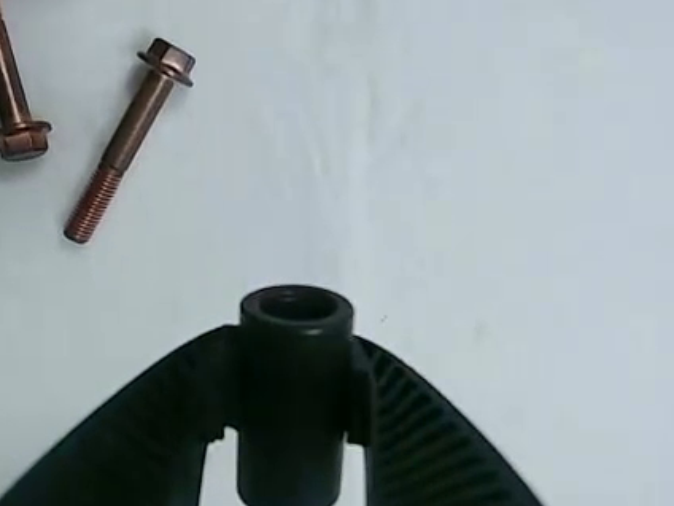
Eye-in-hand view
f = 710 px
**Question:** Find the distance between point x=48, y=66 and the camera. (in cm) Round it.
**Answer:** Point x=48, y=66 sits about 24cm away.

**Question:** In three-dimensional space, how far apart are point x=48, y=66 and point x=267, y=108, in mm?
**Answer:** Around 74mm.

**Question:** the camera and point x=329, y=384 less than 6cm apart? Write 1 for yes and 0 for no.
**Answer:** 0

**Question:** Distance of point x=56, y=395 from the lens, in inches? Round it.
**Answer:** About 10in.

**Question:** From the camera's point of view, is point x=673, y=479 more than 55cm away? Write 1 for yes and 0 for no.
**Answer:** 0

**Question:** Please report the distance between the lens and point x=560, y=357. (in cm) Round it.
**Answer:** Point x=560, y=357 sits about 27cm away.

